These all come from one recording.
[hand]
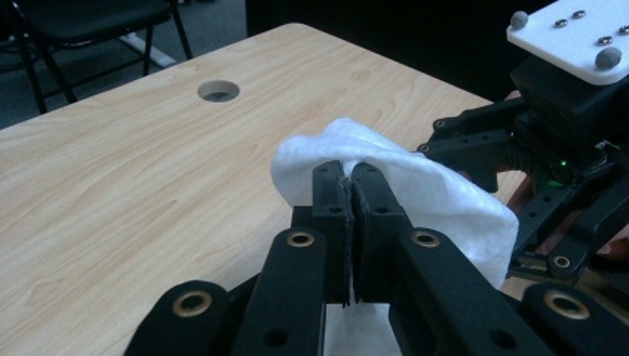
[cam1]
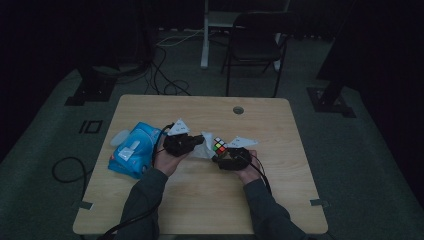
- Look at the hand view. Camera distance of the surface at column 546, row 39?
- about 13.1 centimetres
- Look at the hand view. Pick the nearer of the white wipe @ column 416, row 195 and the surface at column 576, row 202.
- the white wipe @ column 416, row 195
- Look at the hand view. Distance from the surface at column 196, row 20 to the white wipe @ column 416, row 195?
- about 208.3 centimetres
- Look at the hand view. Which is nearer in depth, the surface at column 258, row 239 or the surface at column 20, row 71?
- the surface at column 258, row 239
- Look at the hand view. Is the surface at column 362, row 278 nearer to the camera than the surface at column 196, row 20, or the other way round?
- the surface at column 362, row 278
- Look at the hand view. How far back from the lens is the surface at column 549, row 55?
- about 12.7 centimetres
